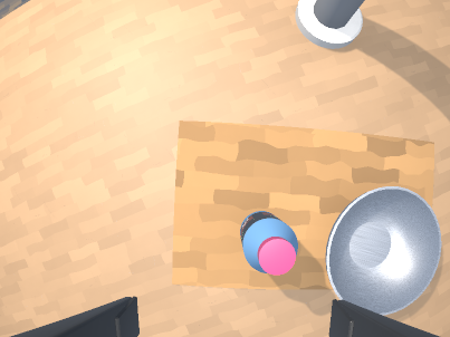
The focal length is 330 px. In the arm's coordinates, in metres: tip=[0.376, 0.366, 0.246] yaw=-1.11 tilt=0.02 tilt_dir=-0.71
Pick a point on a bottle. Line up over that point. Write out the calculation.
Bottle: pixel (273, 248)
Going straight down, the gripper lands at: (231, 221)
Error right in the picture ≈ 0.033 m
Error up in the picture ≈ -0.004 m
Picture right, in the arm's axes = (cos(yaw), sin(yaw)) = (cos(-1.11), sin(-1.11)) = (0.445, -0.896)
Picture up, in the arm's axes = (-sin(yaw), cos(yaw)) = (0.896, 0.445)
Move = error right × picture right + error up × picture up = 0.033 × (0.445, -0.896) + (-0.004) × (0.896, 0.445) = (0.011, -0.031) m
New position = tip + move = (0.376, 0.366) + (0.011, -0.031) = (0.387, 0.335) m
Length of the move = √(0.011² + (-0.031)²) = 0.033 m
Lined up to begin with (within 0.02 m)? 0.033 ≥ 0.02, so no
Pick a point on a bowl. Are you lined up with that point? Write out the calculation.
Bowl: pixel (383, 249)
Going straight down, the gripper lands at: (231, 221)
Error right in the picture ≈ 0.199 m
Error up in the picture ≈ -0.035 m
Picture right, in the arm's axes = (cos(yaw), sin(yaw)) = (cos(-1.11), sin(-1.11)) = (0.445, -0.896)
Picture up, in the arm's axes = (-sin(yaw), cos(yaw)) = (0.896, 0.445)
Move = error right × picture right + error up × picture up = 0.199 × (0.445, -0.896) + (-0.035) × (0.896, 0.445) = (0.057, -0.194) m
New position = tip + move = (0.376, 0.366) + (0.057, -0.194) = (0.433, 0.172) m
Length of the move = √(0.057² + (-0.194)²) = 0.202 m
Lined up (within 0.02 m)? 0.202 ≥ 0.02, so no
